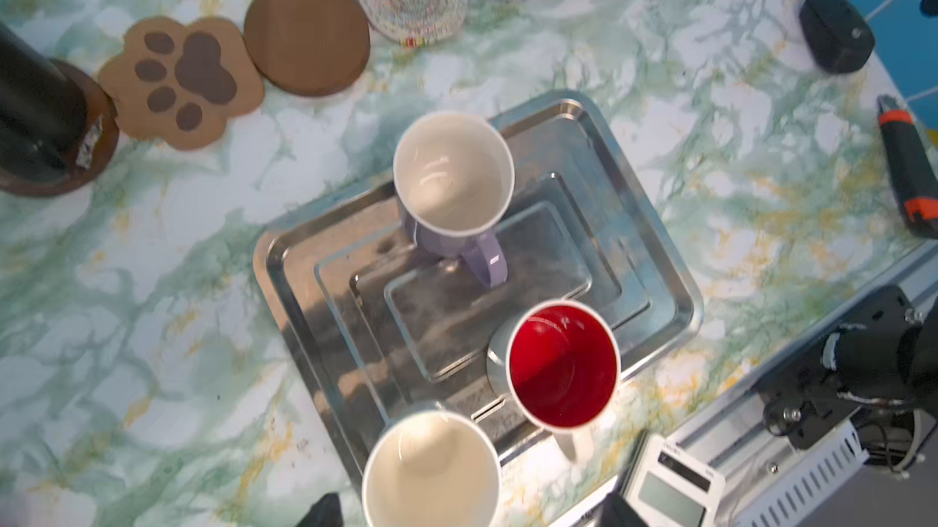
If the robot picked up the metal tray at x=666, y=279, it would carry it to the lavender mug at x=454, y=172 by moving it to the left in the frame.
As the camera sees it, getting the red-lined mug at x=562, y=365 to the metal tray at x=666, y=279 takes a move of 4.3 in right, 2.8 in up and 1.3 in forward.
Vertical direction of the lavender mug at x=454, y=172 from the metal tray at x=666, y=279 in the frame: up
